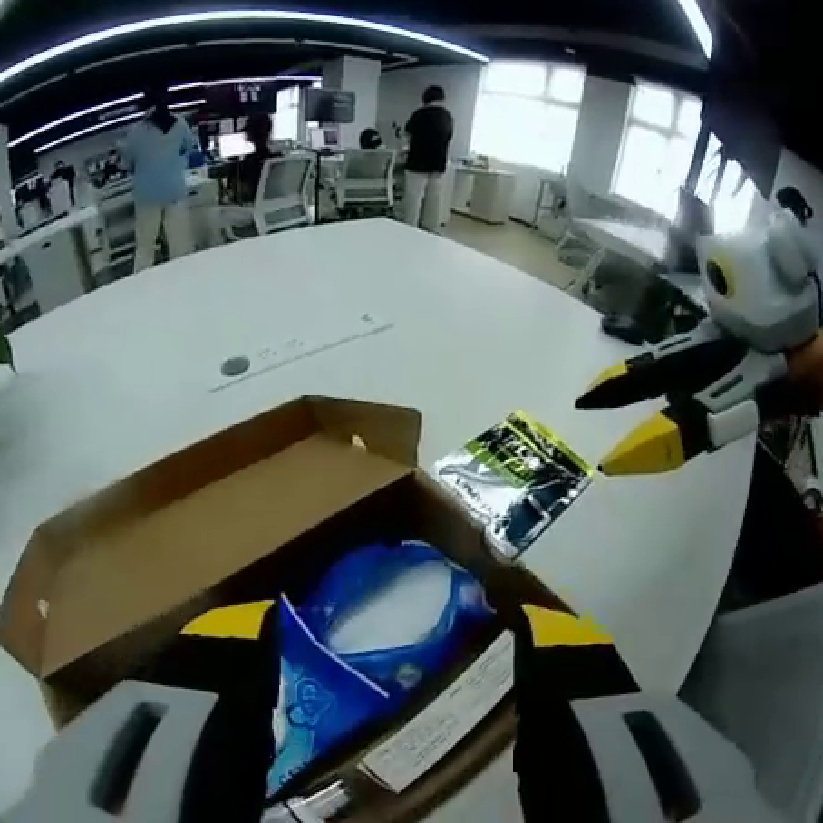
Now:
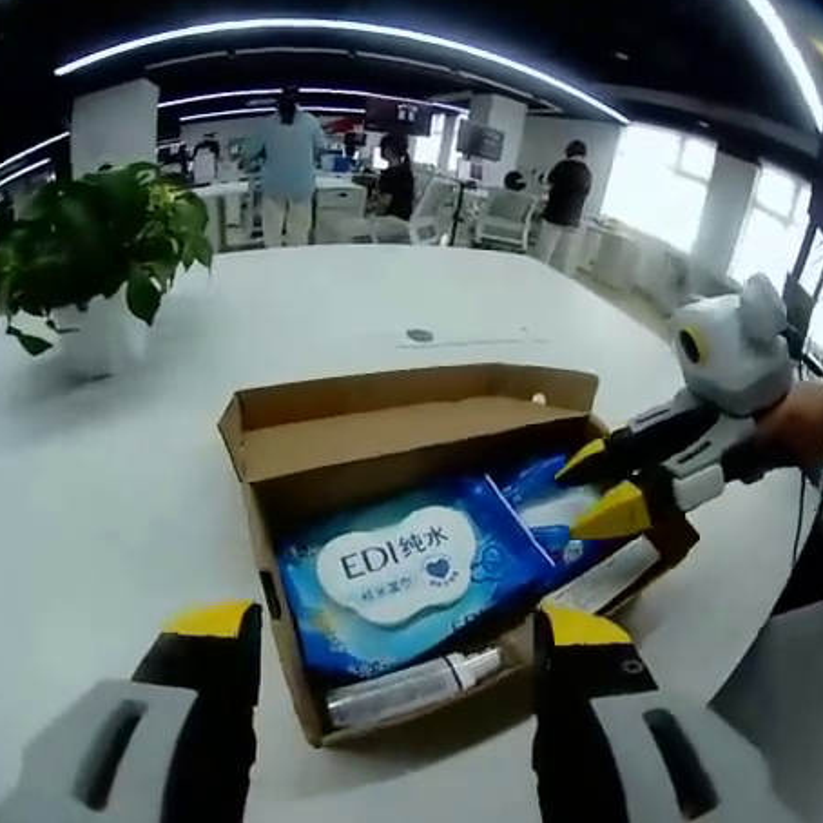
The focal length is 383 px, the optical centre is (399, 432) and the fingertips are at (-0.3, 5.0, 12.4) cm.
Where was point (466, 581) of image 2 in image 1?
[284, 726]
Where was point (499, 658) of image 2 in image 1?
[346, 794]
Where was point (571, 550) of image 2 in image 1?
[405, 675]
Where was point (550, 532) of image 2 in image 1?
[366, 659]
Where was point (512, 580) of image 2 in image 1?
[335, 722]
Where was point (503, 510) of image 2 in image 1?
[307, 641]
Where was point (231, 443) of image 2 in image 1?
[12, 629]
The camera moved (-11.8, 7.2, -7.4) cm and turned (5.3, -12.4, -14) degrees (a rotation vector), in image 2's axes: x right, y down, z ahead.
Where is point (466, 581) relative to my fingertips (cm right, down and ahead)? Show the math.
In image 1: (284, 726)
Lens distortion: too large to triangulate
Depth by eye ~ 23.5 cm
Right of the camera ~ 4.4 cm
Down from the camera ~ 9.7 cm
From the fingertips = (right, down, depth) - fingertips = (4.4, 9.7, 23.5) - (-0.3, 5.0, 12.4) = (4.7, 4.7, 11.1) cm
Is that point where the fingertips would close? no
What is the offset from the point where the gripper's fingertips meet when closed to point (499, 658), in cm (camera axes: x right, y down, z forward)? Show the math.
In image 1: (346, 794)
Lens distortion: too large to triangulate
Depth by eye ~ 21.3 cm
Right of the camera ~ 6.5 cm
Down from the camera ~ 14.8 cm
From the fingertips = (right, down, depth) - fingertips = (6.5, 14.8, 21.3) - (-0.3, 5.0, 12.4) = (6.8, 9.8, 8.9) cm
Is that point where the fingertips would close? no
